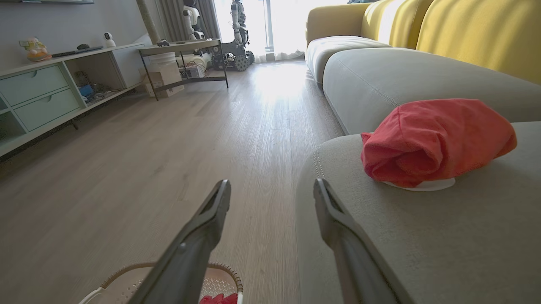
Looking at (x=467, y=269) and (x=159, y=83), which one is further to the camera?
(x=159, y=83)

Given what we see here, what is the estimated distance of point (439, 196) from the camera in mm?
248

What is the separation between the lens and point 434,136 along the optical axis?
205 millimetres

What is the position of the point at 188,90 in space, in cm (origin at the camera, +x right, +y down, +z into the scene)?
(-93.5, -71.1, 241.7)

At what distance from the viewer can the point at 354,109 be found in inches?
33.46

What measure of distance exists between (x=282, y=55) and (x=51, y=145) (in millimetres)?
3194

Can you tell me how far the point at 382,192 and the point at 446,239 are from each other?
0.271 feet

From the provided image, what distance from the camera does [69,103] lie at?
1428 mm

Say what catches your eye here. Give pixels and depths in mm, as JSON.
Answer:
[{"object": "dark-legged side table", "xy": [185, 47], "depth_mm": 1869}]

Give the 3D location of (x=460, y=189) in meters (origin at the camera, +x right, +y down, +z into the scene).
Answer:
(0.232, 0.046, 0.250)

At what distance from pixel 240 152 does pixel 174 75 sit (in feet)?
5.400

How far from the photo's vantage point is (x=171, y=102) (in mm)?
2042

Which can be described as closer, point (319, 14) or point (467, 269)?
point (467, 269)

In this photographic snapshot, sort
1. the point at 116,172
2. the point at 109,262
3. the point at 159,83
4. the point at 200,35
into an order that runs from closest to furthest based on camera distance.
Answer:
the point at 109,262
the point at 116,172
the point at 159,83
the point at 200,35

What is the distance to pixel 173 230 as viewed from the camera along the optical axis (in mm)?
708

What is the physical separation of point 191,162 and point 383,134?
0.985 metres

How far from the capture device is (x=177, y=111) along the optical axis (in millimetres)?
1797

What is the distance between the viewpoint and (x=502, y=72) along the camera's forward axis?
753 mm
